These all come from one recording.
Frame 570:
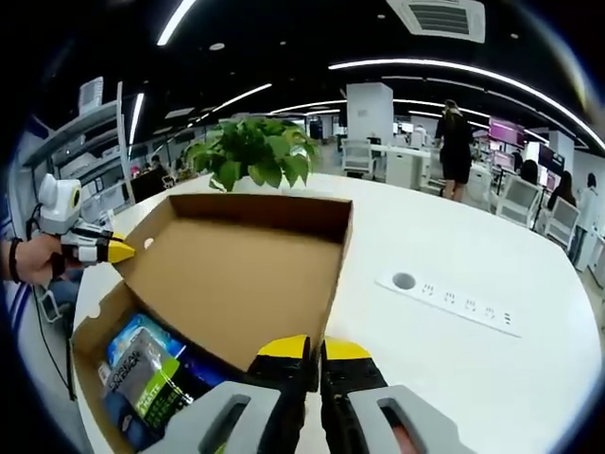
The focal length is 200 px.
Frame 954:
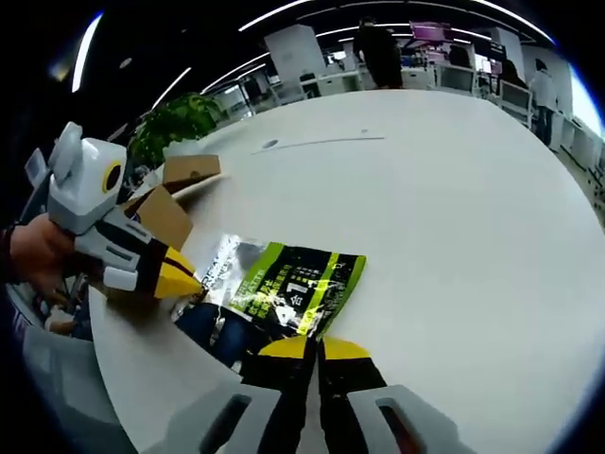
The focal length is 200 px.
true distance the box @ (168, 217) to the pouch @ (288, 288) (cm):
21.9
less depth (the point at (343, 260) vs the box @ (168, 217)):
point at (343, 260)
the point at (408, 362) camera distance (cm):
9.4
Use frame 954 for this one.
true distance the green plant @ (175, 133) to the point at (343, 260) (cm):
69.9
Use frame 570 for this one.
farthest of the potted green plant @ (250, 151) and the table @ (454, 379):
potted green plant
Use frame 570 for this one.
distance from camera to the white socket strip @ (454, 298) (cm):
26.1
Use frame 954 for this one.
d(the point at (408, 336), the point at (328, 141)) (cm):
33.3
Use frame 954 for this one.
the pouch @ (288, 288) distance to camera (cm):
15.0
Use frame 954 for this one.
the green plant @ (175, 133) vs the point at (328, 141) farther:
green plant @ (175, 133)
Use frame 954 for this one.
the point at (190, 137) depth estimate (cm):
54.2
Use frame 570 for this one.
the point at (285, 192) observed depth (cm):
75.1
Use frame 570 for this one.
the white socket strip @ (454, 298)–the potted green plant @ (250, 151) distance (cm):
53.1
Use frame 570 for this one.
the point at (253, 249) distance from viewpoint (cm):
20.8
